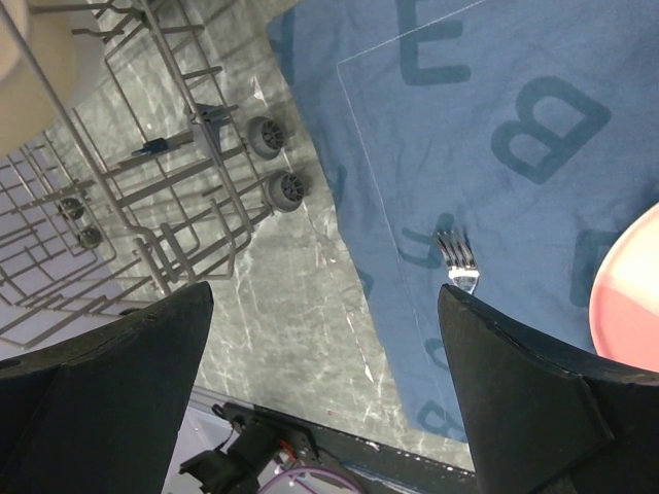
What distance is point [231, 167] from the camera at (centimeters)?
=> 39.9 cm.
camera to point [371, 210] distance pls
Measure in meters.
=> 0.321 m, roughly.
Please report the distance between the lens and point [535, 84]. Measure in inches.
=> Its depth is about 8.6 in.
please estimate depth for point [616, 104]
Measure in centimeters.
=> Roughly 20.3 cm from the viewpoint.
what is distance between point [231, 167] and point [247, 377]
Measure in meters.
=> It comes to 0.346 m.
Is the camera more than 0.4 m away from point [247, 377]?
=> yes
